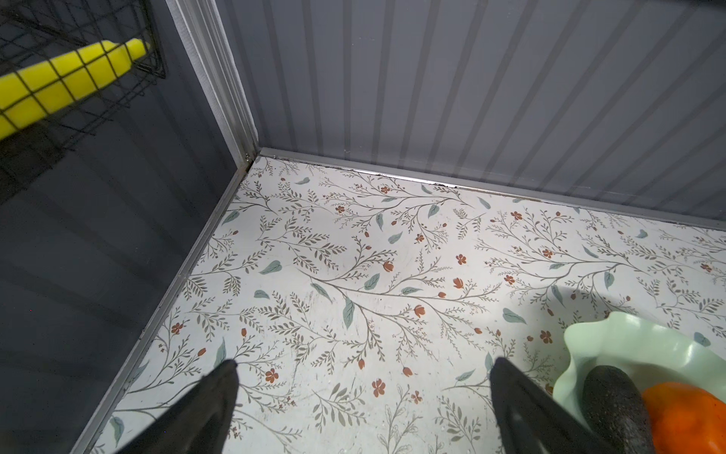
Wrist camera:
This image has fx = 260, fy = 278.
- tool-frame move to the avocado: 26 centimetres to the right, then 19 centimetres down, then 9 centimetres forward.
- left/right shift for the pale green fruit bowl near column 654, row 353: 35 centimetres to the right.
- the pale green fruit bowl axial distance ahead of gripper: 14 centimetres.
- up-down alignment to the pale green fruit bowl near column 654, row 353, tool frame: 17 centimetres down.
